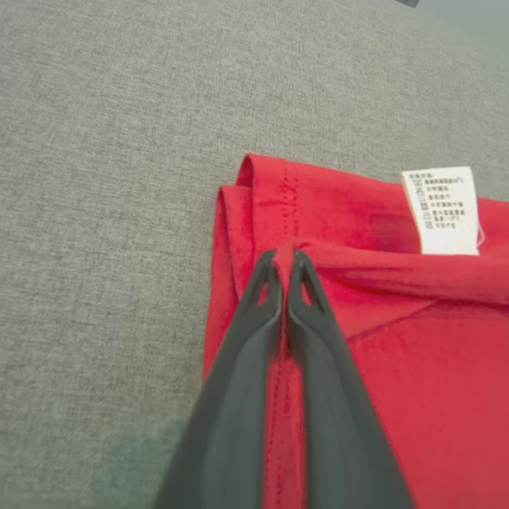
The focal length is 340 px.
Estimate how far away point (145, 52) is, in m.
0.170
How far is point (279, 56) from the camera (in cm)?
19.9
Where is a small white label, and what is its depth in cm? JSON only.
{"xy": [441, 195], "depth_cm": 12.5}
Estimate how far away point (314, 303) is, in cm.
8.5
